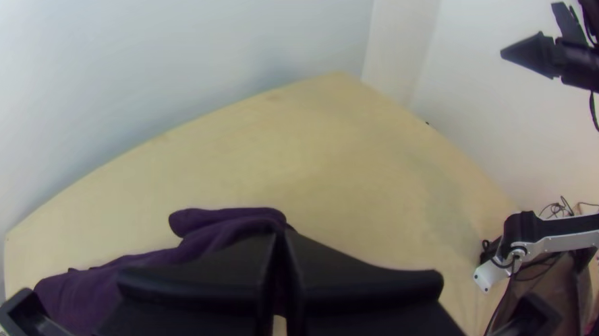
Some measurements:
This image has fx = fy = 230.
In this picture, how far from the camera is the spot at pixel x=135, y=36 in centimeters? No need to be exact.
~33 cm
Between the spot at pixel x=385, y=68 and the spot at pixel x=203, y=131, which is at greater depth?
the spot at pixel x=385, y=68
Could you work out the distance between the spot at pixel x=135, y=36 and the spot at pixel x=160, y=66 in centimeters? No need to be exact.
~10 cm
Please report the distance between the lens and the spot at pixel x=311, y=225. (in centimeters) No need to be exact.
~36 cm
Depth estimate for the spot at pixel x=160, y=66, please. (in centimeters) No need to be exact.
~41 cm
